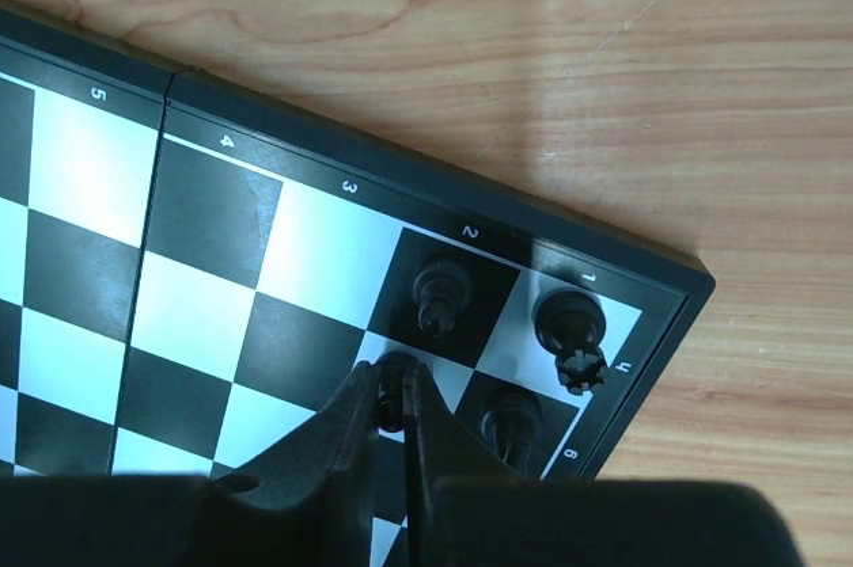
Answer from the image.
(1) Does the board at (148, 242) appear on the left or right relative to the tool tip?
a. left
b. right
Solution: a
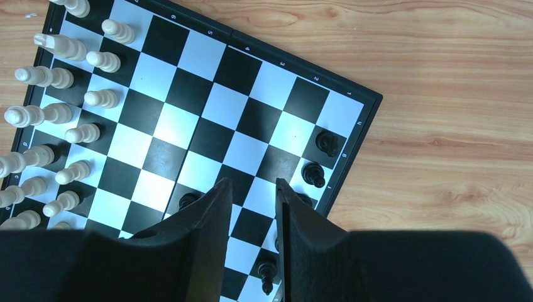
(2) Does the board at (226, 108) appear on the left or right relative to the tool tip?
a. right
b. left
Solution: b
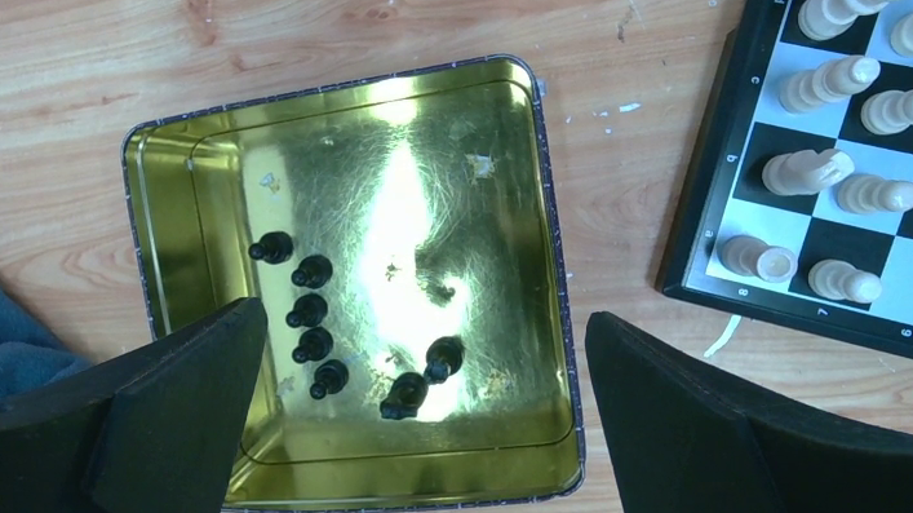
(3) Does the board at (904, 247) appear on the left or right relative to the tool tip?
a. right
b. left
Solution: a
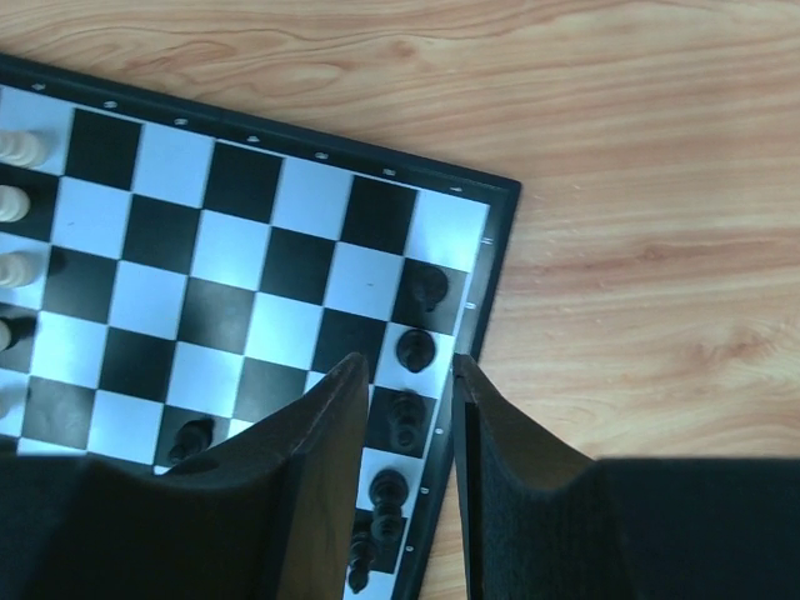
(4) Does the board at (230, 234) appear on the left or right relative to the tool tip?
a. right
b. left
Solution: b
